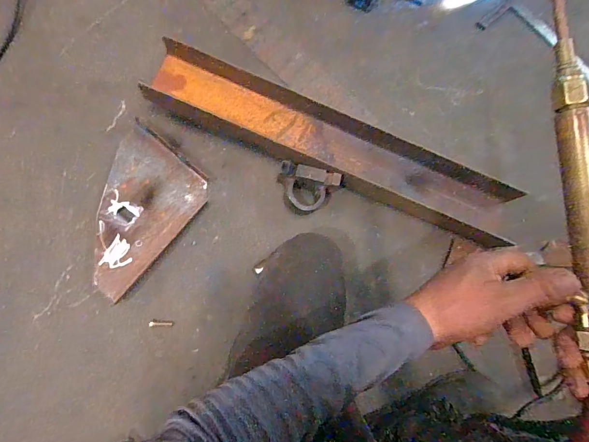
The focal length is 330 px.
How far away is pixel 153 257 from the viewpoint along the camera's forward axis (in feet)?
2.24

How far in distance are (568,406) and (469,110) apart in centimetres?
74.5

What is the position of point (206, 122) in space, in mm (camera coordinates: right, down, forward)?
(-200, -222, 732)

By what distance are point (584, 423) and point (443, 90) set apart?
766 mm

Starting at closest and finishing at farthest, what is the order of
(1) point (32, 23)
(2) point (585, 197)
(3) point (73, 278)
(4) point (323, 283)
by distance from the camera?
(2) point (585, 197) → (4) point (323, 283) → (3) point (73, 278) → (1) point (32, 23)

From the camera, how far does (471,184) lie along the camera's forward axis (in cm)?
79.3

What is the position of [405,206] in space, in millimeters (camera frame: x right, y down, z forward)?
(238, -32, 756)

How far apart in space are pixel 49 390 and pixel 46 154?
0.51 metres

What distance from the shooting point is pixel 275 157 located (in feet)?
2.48

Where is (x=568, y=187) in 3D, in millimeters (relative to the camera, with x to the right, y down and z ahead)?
(255, -31, 341)

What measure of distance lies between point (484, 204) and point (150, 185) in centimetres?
76.1

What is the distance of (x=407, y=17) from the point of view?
0.88 metres

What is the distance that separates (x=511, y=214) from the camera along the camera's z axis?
821 mm

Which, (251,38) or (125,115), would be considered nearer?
(125,115)

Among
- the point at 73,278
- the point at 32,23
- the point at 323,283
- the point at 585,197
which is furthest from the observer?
the point at 32,23

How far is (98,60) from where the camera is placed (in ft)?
2.44

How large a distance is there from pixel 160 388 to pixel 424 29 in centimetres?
105.7

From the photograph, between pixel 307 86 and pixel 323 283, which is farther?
pixel 307 86

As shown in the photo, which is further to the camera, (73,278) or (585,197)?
(73,278)

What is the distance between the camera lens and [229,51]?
2.573 ft

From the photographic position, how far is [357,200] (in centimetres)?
75.4

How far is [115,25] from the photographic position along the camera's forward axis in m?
0.76

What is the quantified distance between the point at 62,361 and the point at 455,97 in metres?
1.10
